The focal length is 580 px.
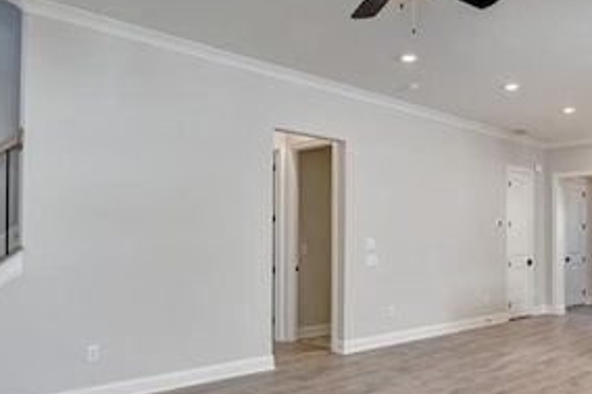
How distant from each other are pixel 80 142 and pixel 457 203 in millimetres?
5054

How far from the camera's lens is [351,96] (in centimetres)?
666

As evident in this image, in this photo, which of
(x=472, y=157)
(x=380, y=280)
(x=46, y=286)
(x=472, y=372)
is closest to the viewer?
(x=46, y=286)

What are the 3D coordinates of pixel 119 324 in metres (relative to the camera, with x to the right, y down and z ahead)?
(-1.36, 1.02, 4.85)

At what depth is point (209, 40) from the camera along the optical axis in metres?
5.26

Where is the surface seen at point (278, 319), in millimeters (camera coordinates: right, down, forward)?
(-177, 1549, 7331)

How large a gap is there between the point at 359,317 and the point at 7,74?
13.8ft

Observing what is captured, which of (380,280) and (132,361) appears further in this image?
(380,280)

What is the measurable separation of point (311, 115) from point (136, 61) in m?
1.93

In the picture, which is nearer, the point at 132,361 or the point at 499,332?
the point at 132,361

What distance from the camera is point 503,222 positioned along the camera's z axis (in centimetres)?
867

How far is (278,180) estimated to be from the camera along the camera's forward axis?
286 inches

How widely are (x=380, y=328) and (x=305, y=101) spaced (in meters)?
2.78

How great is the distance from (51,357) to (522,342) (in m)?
5.13

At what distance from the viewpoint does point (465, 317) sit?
7.92 metres

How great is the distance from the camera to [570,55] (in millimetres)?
5170

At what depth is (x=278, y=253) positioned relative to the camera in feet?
23.5

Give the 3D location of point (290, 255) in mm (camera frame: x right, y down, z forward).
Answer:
(-19, 723, 7165)

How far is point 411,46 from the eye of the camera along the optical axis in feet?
16.7

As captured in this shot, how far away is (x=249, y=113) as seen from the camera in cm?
578

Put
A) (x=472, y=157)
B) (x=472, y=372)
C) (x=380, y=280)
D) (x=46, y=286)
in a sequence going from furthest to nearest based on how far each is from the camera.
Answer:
(x=472, y=157)
(x=380, y=280)
(x=472, y=372)
(x=46, y=286)

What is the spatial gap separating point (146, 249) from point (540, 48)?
387 centimetres
